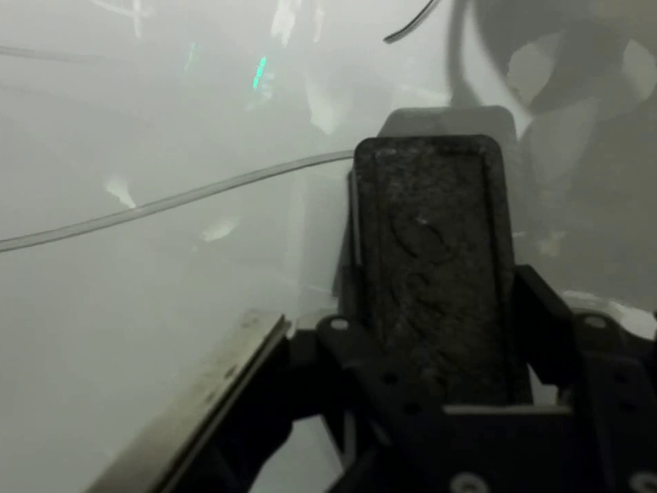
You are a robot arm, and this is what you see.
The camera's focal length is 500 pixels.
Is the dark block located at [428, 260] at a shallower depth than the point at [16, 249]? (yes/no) Yes
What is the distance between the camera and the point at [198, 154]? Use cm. Roughly 20.2 cm
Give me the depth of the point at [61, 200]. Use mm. Roughly 197 mm
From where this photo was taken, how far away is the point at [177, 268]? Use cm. Roughly 19.6 cm
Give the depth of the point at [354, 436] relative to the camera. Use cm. Roughly 10.3 cm
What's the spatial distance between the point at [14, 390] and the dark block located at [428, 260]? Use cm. Roughly 15.5 cm
